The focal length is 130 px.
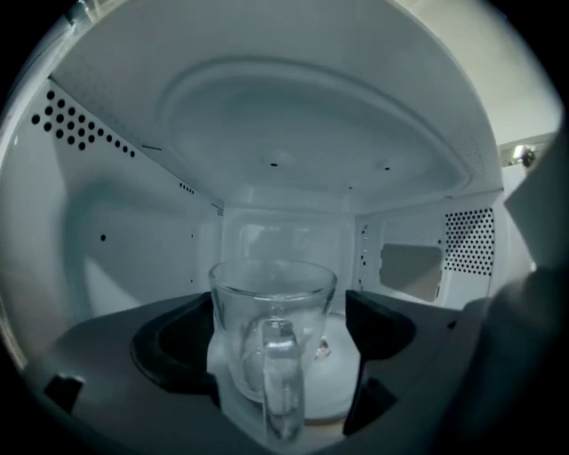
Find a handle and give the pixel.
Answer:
(283,382)

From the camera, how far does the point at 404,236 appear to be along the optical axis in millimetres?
161

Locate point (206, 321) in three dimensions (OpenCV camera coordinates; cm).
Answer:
(-5.2, 6.4, 7.2)

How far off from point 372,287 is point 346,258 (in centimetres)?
8.5

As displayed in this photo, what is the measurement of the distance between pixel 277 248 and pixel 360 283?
189 millimetres

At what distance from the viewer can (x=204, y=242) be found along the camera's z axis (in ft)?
0.635

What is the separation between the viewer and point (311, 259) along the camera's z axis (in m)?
0.272

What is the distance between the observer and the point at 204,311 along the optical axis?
7.2cm

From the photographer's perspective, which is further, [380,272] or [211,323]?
[380,272]

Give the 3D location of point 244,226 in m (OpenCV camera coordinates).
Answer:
(-0.079, -0.002, 0.260)

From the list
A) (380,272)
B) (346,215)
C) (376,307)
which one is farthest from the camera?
(346,215)

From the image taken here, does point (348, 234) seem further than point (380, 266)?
Yes

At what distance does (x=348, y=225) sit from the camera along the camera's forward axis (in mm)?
279

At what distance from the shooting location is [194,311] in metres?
0.062

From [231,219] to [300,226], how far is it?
0.139 meters

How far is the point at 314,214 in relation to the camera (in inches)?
10.53

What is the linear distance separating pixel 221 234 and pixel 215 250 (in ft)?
0.113

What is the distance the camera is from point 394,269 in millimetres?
174
